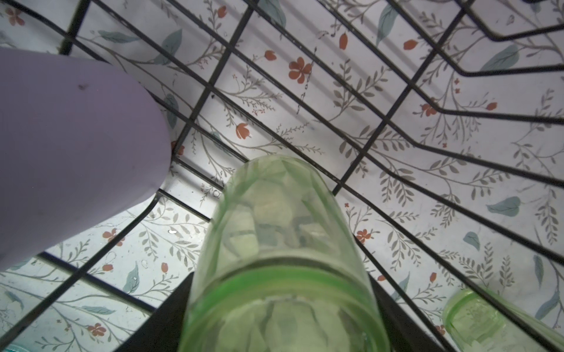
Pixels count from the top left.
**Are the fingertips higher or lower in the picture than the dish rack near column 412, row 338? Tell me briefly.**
The fingertips are higher in the picture.

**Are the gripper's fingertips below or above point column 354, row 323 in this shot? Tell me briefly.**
In the shot, the gripper's fingertips are above point column 354, row 323.

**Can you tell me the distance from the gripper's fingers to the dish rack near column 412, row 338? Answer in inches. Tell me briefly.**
Around 2.1 in, I'd say.

